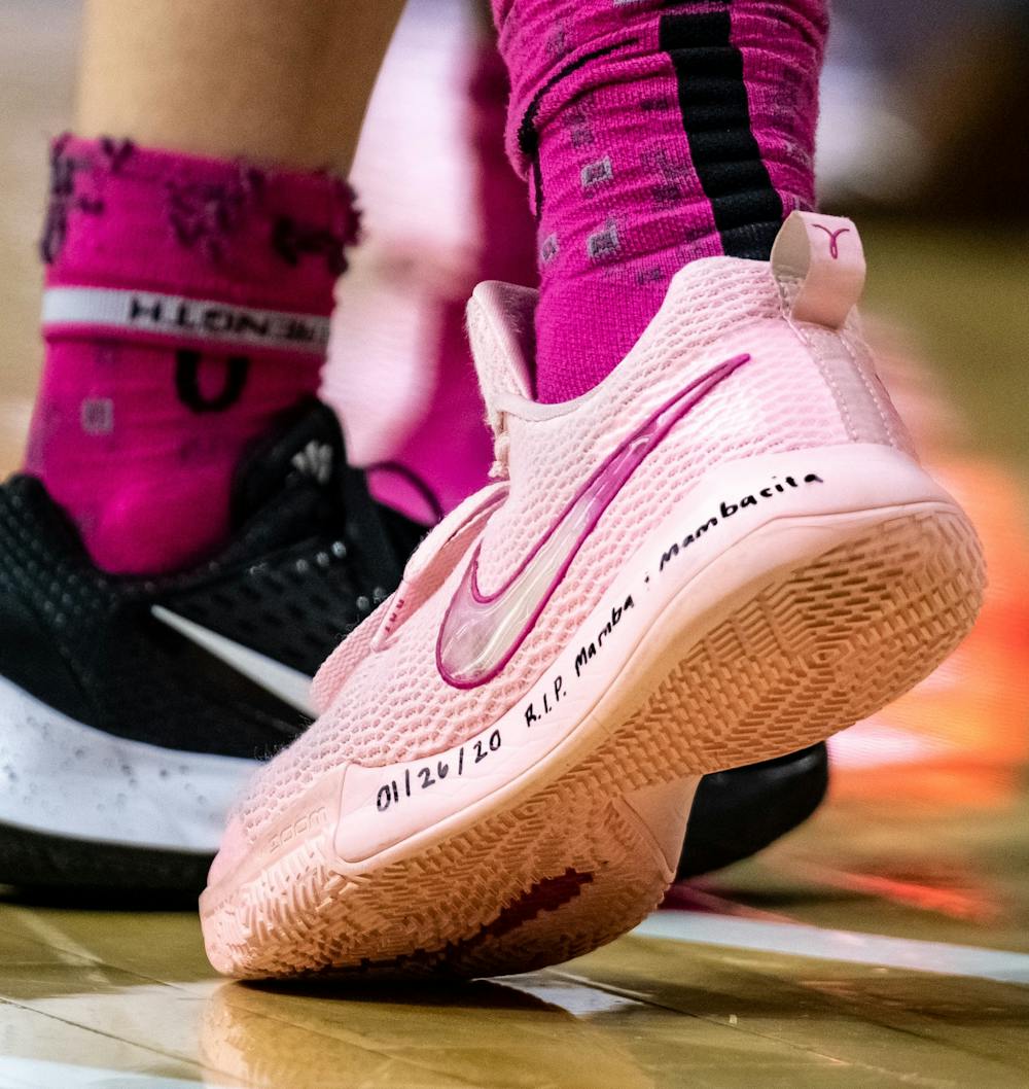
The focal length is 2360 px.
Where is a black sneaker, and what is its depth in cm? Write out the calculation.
Pixel: (751, 808)
Edges: (678, 864), (827, 757)
Apparent size = sqrt((827 - 678)^2 + (864 - 757)^2) = 183 px
Actual size: about 6.9 cm
Depth = focal length * actual size / apparent size = 2360 * 6.9 / 183 = 89.0 cm
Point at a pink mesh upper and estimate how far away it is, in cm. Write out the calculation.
Pixel: (557, 465)
Edges: (241, 813), (785, 313)
Apparent size = sqrt((785 - 241)^2 + (813 - 313)^2) = 739 px
Actual size: about 20.1 cm
Depth = focal length * actual size / apparent size = 2360 * 20.1 / 739 = 64.2 cm
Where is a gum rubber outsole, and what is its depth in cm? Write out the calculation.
Pixel: (594, 803)
Edges: (250, 977), (980, 558)
Apparent size = sqrt((980 - 250)^2 + (977 - 558)^2) = 842 px
Actual size: about 22.8 cm
Depth = focal length * actual size / apparent size = 2360 * 22.8 / 842 = 63.9 cm
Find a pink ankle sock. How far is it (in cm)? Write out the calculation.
Pixel: (173, 336)
Edges: (111, 567), (222, 163)
Apparent size = sqrt((222 - 111)^2 + (567 - 163)^2) = 419 px
Actual size: about 16.1 cm
Depth = focal length * actual size / apparent size = 2360 * 16.1 / 419 = 90.7 cm
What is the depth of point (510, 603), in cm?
65.7
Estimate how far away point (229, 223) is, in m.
0.897
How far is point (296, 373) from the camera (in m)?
0.936
